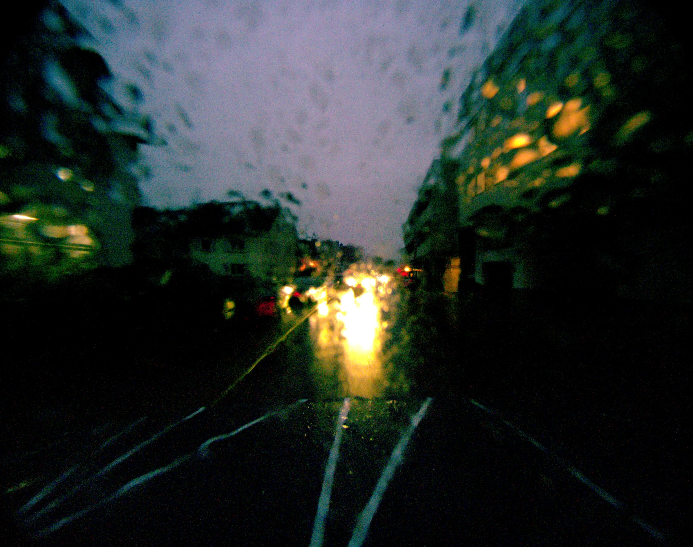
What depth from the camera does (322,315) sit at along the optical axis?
1053 cm

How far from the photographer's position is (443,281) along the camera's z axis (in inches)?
887

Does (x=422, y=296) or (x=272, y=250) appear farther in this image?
(x=272, y=250)

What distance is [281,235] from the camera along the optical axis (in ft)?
92.0

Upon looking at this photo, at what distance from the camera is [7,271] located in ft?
22.1

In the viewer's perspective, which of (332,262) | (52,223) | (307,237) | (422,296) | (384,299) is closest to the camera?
(52,223)

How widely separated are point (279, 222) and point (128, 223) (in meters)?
17.9

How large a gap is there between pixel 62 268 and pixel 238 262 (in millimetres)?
14528

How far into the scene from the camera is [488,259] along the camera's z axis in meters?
12.5

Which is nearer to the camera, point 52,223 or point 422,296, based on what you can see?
point 52,223

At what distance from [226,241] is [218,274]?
11.5ft

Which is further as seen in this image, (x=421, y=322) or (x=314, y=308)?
(x=314, y=308)

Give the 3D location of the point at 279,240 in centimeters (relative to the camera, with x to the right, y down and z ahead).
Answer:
(-771, -406, 2758)

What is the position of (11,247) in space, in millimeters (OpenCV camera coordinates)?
(-8928, -762, 6469)

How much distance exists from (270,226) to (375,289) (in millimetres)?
13287

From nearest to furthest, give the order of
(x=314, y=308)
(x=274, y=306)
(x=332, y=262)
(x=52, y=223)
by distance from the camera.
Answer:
1. (x=274, y=306)
2. (x=52, y=223)
3. (x=314, y=308)
4. (x=332, y=262)

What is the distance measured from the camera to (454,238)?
1928 cm

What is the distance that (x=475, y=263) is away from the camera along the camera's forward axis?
14468 mm

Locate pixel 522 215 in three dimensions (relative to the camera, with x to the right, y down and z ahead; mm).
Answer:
(7272, -2520, 10152)

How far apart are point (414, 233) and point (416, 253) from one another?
8.90 feet

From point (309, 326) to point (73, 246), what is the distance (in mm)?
8789

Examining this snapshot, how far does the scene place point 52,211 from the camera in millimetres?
7130

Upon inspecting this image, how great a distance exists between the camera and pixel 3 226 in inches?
276
